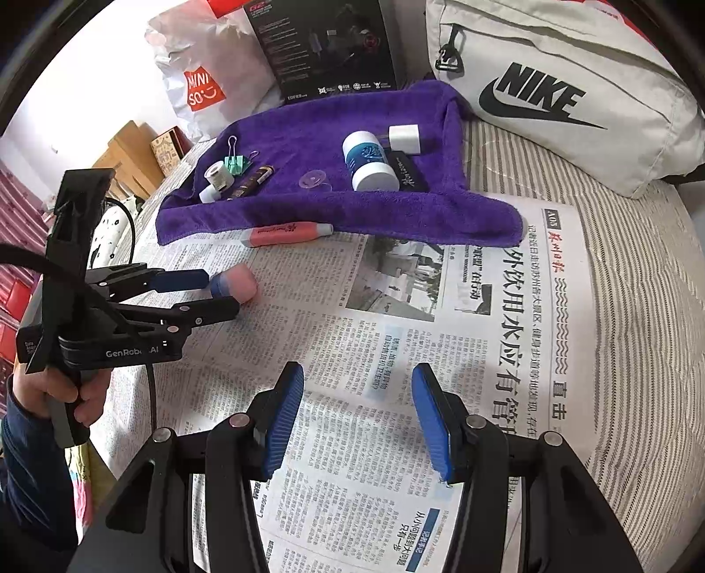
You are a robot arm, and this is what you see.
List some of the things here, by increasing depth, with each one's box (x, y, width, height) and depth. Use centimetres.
- newspaper: [93, 196, 503, 377]; 14.9 cm
- white cap: [352, 162, 48, 29]; 18.8 cm
- white bottle: [342, 131, 58, 60]; 19.5 cm
- white cap: [316, 223, 18, 14]; 21.2 cm
- white cap: [389, 124, 32, 31]; 22.0 cm
- purple towel: [156, 80, 367, 166]; 22.6 cm
- brown tube: [232, 165, 43, 33]; 26.0 cm
- white cap: [199, 184, 22, 20]; 26.8 cm
- green binder clip: [224, 155, 22, 21]; 29.0 cm

